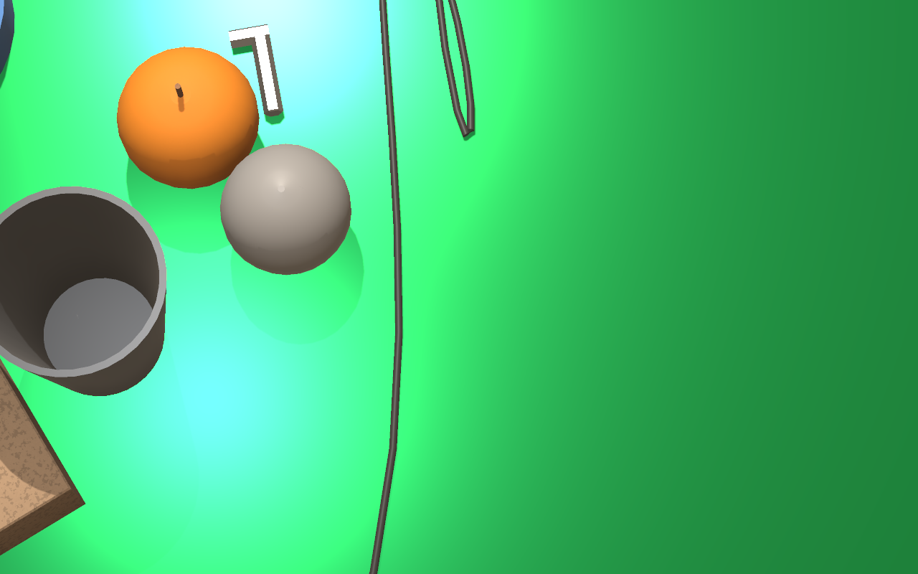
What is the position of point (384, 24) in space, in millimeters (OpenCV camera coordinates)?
(-34, -120, 948)

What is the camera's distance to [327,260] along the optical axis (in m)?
0.921

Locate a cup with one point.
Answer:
(81,290)

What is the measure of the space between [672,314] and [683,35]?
133 millimetres

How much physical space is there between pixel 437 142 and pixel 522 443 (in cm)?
14.3

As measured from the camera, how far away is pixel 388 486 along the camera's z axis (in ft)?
2.921

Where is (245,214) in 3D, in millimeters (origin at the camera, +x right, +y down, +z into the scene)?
(-90, -30, 873)

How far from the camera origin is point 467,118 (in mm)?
936

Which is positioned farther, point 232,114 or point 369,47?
point 369,47

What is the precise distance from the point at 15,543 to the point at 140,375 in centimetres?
8.8

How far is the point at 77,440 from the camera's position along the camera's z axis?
2.945 feet

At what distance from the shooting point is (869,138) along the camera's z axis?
939 mm

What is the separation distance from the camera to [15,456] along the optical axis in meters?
0.856

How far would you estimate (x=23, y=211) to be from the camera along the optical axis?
83.7 cm

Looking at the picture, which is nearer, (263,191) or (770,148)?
(263,191)

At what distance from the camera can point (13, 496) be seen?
33.54 inches
